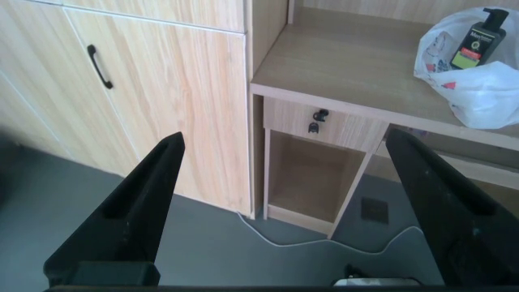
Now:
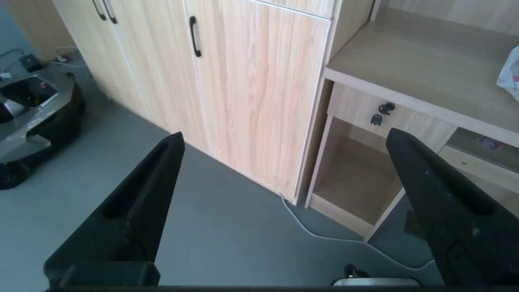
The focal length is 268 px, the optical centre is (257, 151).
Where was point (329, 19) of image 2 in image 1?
[243, 33]
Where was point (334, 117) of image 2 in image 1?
[272, 130]
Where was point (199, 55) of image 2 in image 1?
[110, 86]
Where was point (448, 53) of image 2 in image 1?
[367, 47]
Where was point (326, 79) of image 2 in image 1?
[254, 95]
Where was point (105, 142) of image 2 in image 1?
[23, 197]
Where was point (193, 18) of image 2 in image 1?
[91, 47]
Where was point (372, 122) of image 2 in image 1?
[310, 130]
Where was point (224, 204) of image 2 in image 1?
[178, 237]
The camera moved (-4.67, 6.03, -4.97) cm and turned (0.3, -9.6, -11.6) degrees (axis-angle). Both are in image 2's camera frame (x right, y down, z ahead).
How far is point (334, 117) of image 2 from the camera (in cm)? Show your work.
Same point in image 1: (272, 130)
Lens distortion: small
Corrected for the turn = (272, 130) rotated by (-0.3, 9.6, 11.6) degrees = (322, 139)
Parallax in y = 139 − 117 = 22 px
Pixels from centre = 139 − 151 = -12 px
Depth = (focal length × move down − pixels from centre × move ahead) / parallax = (268 × 6.03 − (-12) × (-4.97)) / 22 = (1616.04 − 59.64) / 22 = 1556.4 / 22 = 70.7 cm
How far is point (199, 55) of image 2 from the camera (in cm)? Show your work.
Same point in image 1: (110, 86)
Lens distortion: small
Corrected for the turn = (110, 86) rotated by (-0.3, 9.6, 11.6) degrees = (178, 70)
Parallax in x = 178 − 199 = -21 px
Pixels from centre = 178 − 257 = -79 px
Depth = (focal length × move right − pixels from centre × move ahead) / parallax = (268 × (-4.67) − (-79) × (-4.97)) / (-21) = (-1251.56 − 392.63) / (-21) = -1644.19 / (-21) = 78.3 cm
